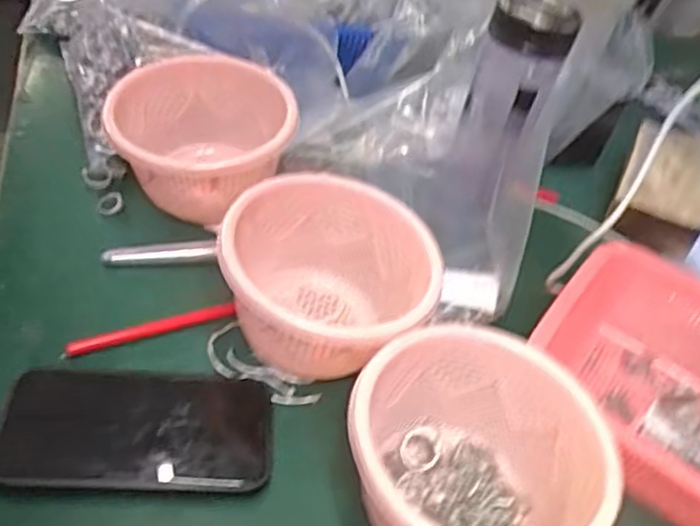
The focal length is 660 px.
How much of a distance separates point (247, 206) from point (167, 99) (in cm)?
16.4

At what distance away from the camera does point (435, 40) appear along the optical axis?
644mm

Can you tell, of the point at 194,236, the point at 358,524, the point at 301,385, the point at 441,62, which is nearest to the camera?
the point at 358,524

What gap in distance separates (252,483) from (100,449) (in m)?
0.090

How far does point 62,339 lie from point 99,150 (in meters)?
0.203

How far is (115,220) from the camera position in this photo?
53.9cm

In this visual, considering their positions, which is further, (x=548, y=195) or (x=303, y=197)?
(x=548, y=195)

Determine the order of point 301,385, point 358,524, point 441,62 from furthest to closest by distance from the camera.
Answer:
point 441,62
point 301,385
point 358,524

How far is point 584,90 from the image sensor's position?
2.120 feet

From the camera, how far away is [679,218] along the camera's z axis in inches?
24.69

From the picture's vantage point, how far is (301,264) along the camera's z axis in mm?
541

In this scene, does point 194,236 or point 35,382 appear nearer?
point 35,382

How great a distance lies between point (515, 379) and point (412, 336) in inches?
2.90

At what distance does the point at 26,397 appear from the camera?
394 millimetres

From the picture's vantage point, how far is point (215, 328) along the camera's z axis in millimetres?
479

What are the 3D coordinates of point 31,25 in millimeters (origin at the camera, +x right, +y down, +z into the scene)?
(-326, -243, 677)

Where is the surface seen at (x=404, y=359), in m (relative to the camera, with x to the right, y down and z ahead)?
(0.033, 0.059, 0.405)

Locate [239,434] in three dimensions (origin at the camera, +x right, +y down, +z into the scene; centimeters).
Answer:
(-6.9, 10.7, 41.4)

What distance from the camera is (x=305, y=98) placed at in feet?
2.182

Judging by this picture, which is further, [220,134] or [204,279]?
[220,134]

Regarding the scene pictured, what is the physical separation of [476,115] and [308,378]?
0.866ft

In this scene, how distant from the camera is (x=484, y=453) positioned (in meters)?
0.439

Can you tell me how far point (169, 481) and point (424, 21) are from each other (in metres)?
0.469
